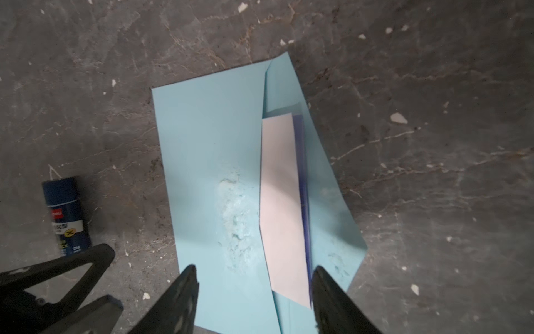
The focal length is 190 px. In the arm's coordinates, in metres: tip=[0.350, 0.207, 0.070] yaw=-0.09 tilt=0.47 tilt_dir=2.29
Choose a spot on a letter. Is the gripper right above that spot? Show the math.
Letter: pixel (281, 202)
Spot straight below the gripper: (276, 227)
Gap right in the image ≈ 0.003 m
Gap up in the image ≈ 0.019 m
Image right, in the arm's axes = (cos(yaw), sin(yaw)) = (cos(-0.09), sin(-0.09)) = (0.996, -0.090)
Image up, in the arm's axes = (-sin(yaw), cos(yaw)) = (0.090, 0.996)
Move = gap right × image right + gap up × image up = 0.003 × (0.996, -0.090) + 0.019 × (0.090, 0.996) = (0.005, 0.019) m
Target = tip + move = (0.350, 0.207) + (0.005, 0.019) = (0.355, 0.226) m
Distance to move = √(0.005² + 0.019²) = 0.01965 m
Lined up (within 0.02 m)? 0.01965 < 0.02, so yes
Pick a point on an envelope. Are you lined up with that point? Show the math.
Envelope: pixel (202, 144)
Spot straight below the gripper: (276, 227)
Gap right in the image ≈ -0.065 m
Gap up in the image ≈ 0.058 m
Image right, in the arm's axes = (cos(yaw), sin(yaw)) = (cos(-0.09), sin(-0.09)) = (0.996, -0.090)
Image up, in the arm's axes = (-sin(yaw), cos(yaw)) = (0.090, 0.996)
Move = gap right × image right + gap up × image up = -0.065 × (0.996, -0.090) + 0.058 × (0.090, 0.996) = (-0.060, 0.064) m
Target = tip + move = (0.350, 0.207) + (-0.060, 0.064) = (0.290, 0.271) m
Distance to move = √((-0.060)² + 0.064²) = 0.088 m
Lined up (within 0.02 m)? 0.088 ≥ 0.02, so no
